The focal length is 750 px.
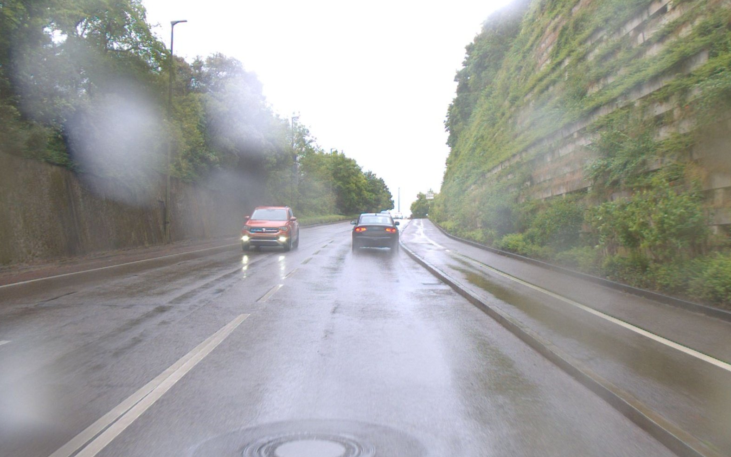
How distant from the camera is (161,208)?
91.8ft

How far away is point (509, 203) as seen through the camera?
2601cm

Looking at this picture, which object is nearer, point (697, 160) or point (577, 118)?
point (697, 160)

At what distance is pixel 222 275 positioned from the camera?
1746cm

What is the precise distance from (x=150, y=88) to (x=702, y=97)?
804 inches

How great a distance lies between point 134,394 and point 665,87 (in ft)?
44.1

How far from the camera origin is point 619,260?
561 inches

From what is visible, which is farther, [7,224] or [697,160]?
[7,224]

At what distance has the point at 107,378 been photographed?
6.94m

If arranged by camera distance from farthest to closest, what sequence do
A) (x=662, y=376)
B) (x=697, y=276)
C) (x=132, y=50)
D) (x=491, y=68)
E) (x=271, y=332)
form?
(x=491, y=68) > (x=132, y=50) > (x=697, y=276) > (x=271, y=332) > (x=662, y=376)

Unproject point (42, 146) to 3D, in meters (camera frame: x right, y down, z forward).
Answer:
(-8.33, -2.01, 19.50)

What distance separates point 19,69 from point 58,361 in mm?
16747

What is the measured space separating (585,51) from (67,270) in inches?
656

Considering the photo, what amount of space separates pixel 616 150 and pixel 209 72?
2448 cm

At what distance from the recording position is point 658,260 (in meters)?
14.9

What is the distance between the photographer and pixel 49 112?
68.3 ft

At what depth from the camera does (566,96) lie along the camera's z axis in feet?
81.8

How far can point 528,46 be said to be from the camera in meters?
38.2

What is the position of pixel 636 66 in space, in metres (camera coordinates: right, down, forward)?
(6.80, -3.87, 18.52)

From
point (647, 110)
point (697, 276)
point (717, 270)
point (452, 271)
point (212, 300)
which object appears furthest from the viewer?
point (452, 271)

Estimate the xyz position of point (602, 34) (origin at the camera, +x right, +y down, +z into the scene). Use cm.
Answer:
(726, -567, 2263)

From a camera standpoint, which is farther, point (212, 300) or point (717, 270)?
point (212, 300)

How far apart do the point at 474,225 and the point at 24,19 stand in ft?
69.4
